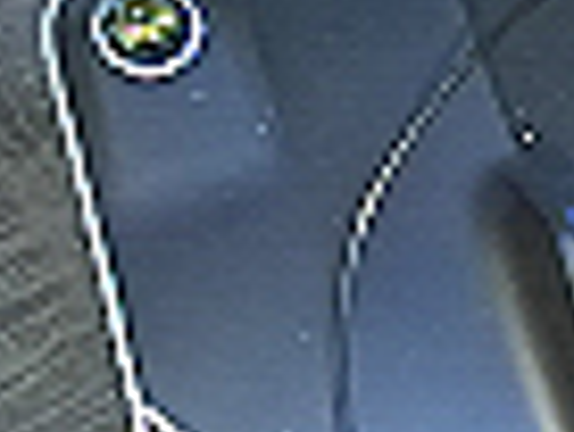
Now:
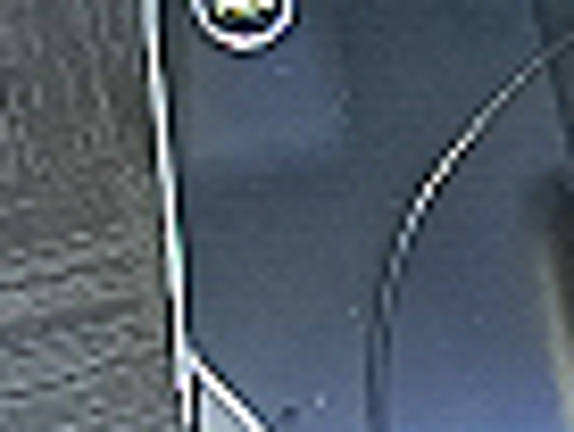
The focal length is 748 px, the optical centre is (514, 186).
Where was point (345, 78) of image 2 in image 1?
[268, 95]
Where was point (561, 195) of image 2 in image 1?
[506, 187]
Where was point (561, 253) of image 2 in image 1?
[514, 249]
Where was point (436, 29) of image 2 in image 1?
[359, 29]
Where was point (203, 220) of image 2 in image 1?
[138, 263]
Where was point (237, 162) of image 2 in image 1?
[165, 198]
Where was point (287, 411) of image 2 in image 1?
out of view
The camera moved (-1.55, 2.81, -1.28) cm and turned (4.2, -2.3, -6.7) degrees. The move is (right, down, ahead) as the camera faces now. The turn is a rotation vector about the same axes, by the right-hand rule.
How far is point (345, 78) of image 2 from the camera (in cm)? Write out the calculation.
Same point in image 1: (268, 95)
Lens distortion: small
Without the rotation = (268, 95) rotated by (-4.2, 2.3, 6.7) degrees = (311, 125)
Parallax in y = 125 - 78 = 47 px
Pixels from centre = 125 - 186 = -61 px
Depth = (focal length * move down - pixels from centre * move ahead) / parallax = (748 * 2.81 - (-61) * (-1.28)) / 47 = (2101.88 - 78.08) / 47 = 2023.8 / 47 = 43.1 cm
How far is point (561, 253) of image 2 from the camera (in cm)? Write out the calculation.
Same point in image 1: (514, 249)
Lens distortion: small
Without the rotation = (514, 249) rotated by (-4.2, 2.3, 6.7) degrees = (533, 306)
Parallax in y = 306 - 253 = 53 px
Pixels from centre = 306 - 186 = 120 px
Depth = (focal length * move down - pixels from centre * move ahead) / parallax = (748 * 2.81 - 120 * (-1.28)) / 53 = (2101.88 - (-153.6)) / 53 = 2255.48 / 53 = 42.6 cm
